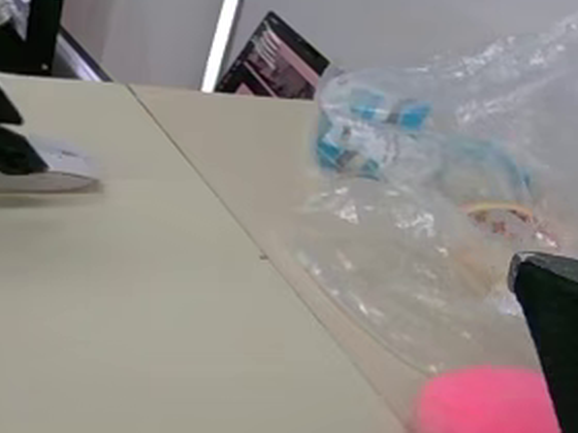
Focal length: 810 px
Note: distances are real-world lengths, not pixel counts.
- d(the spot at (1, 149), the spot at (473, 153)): 41.7 centimeters
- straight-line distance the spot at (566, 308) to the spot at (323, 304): 44.5 centimeters
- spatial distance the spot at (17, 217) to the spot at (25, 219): 0.6 centimeters
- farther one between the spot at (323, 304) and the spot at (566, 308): The spot at (323, 304)
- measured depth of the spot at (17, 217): 50.9 centimeters
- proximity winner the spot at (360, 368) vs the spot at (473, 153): The spot at (360, 368)
